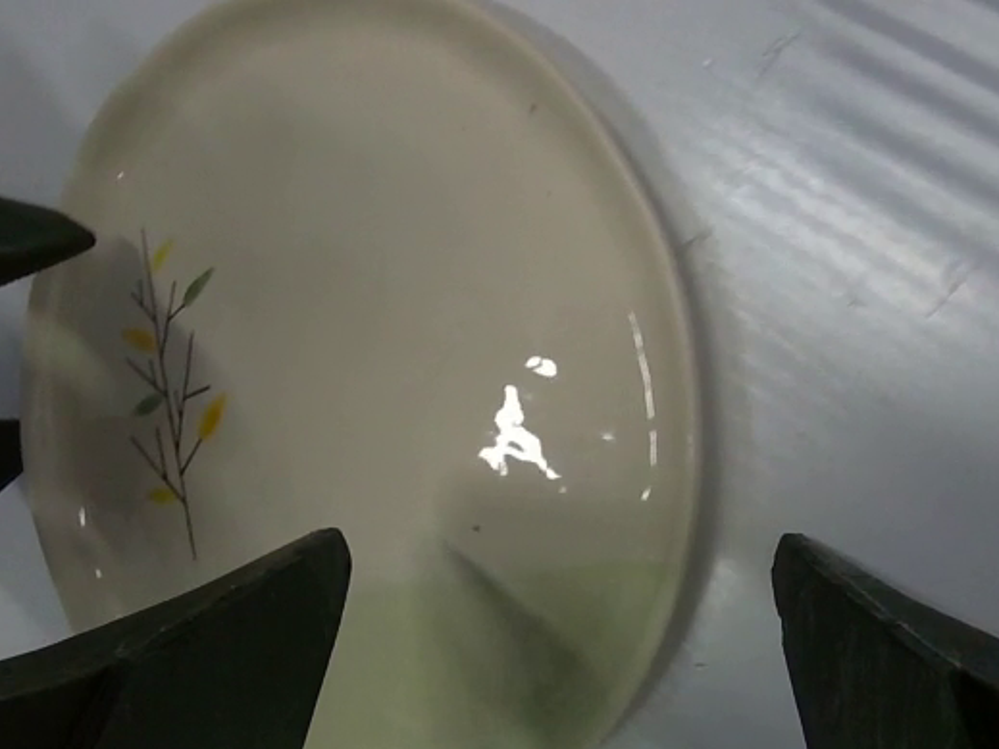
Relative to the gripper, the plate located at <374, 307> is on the left.
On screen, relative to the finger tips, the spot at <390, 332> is higher.
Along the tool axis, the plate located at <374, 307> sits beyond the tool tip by 2.5in.
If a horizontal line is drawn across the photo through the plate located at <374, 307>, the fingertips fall below it.
